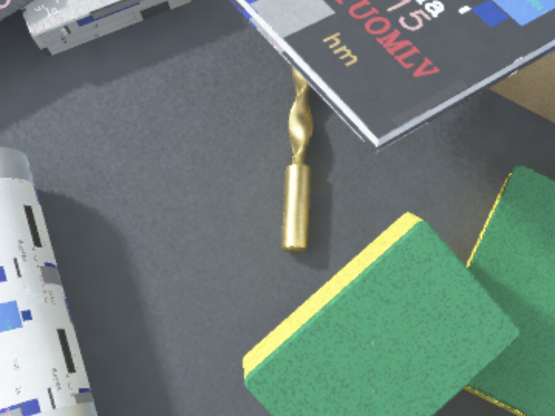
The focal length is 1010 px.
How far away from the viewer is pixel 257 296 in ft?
1.613

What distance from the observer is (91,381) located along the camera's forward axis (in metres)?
0.486

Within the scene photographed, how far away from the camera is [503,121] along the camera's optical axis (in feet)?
1.661

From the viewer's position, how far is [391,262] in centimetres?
41.2

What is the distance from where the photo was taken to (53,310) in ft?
1.468

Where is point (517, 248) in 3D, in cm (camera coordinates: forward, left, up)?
(46.7, -11.3, -1.9)

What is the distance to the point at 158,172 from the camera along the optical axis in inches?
19.96

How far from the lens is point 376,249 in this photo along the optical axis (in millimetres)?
430

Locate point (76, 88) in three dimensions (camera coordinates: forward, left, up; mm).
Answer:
(518, 101, 60)

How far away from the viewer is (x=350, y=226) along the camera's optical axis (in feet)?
1.632

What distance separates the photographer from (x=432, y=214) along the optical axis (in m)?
0.497
